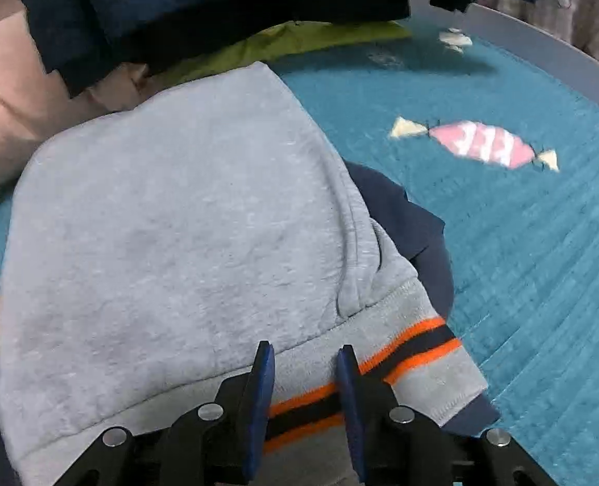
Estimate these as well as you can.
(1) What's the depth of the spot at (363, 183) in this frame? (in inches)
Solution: 6.2 in
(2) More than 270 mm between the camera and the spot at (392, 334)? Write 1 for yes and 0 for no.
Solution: 0
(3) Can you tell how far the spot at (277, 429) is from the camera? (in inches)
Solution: 3.6 in
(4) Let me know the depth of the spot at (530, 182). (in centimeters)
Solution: 20.2 cm
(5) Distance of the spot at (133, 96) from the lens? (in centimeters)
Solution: 27.6 cm
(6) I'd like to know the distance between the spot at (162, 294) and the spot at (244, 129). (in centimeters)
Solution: 9.6 cm
